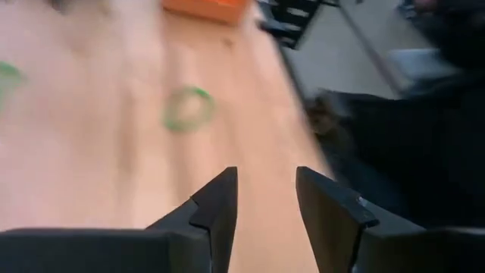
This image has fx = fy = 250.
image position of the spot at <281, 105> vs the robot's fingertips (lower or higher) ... higher
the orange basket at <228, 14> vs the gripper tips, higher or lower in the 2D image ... higher
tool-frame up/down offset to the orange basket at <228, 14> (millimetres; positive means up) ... 110
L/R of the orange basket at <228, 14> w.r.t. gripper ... left
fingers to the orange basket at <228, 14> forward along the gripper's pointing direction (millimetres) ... 347
